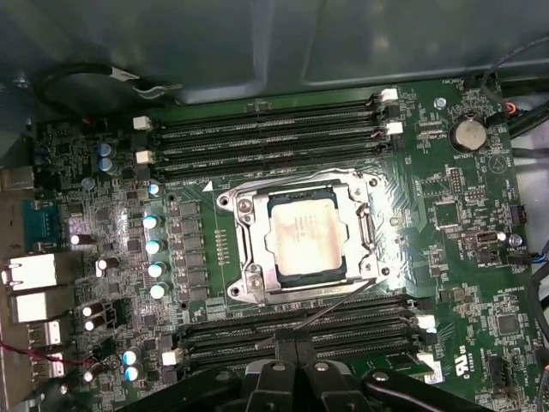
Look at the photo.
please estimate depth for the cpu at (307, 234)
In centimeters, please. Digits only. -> 20.4
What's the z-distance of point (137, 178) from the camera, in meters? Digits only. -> 0.210
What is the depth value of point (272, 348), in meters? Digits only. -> 0.201
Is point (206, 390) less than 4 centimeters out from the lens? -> nope
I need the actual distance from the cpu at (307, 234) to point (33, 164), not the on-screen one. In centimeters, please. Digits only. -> 16.8
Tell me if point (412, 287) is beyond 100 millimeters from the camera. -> yep
